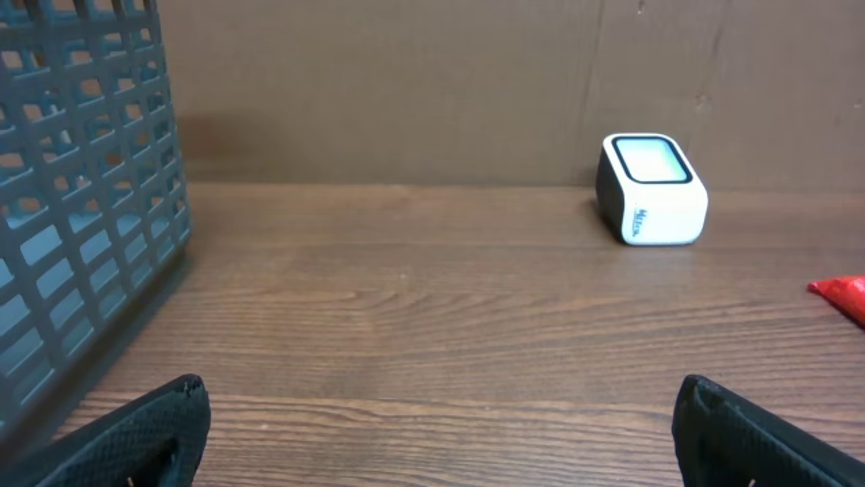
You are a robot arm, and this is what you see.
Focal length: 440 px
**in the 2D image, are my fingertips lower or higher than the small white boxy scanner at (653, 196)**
lower

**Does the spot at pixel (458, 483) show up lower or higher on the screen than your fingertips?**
lower

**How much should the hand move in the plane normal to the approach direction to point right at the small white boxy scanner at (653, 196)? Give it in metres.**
right: 0.226, then down: 0.082

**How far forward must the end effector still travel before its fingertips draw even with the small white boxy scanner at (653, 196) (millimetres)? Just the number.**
358

